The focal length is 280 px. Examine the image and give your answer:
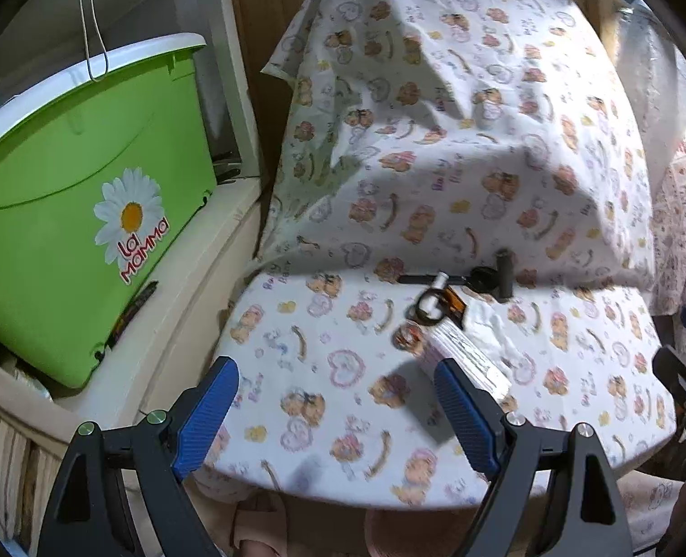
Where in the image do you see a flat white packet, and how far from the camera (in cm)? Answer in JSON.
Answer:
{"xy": [467, 358], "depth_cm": 17.6}

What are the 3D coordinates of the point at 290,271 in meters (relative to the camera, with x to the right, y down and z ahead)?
(-0.058, -0.008, 0.305)

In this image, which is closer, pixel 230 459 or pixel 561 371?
pixel 230 459

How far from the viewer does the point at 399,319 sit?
10.44 inches

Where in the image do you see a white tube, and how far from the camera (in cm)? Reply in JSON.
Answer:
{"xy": [431, 303], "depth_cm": 26.0}

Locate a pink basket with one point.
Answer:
(394, 543)

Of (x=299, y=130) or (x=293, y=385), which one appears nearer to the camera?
(x=293, y=385)

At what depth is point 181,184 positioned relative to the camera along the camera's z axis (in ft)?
1.061

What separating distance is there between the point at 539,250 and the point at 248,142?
0.443 m

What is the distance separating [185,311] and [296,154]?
269 mm

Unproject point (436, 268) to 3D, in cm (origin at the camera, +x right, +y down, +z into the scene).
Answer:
(10.3, -1.2, 29.3)

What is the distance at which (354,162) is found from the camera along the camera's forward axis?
260mm

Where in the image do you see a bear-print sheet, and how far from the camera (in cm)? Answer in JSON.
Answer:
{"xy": [335, 389], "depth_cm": 22.1}

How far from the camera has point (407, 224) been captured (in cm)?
26.4

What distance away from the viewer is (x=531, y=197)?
0.694ft

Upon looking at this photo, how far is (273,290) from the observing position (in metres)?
0.295

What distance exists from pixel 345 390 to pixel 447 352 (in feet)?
0.300

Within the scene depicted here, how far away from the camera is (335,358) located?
0.793ft

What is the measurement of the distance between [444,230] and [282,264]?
177mm

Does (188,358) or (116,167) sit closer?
(116,167)

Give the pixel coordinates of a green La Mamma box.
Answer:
(78, 208)

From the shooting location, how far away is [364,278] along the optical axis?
0.300m
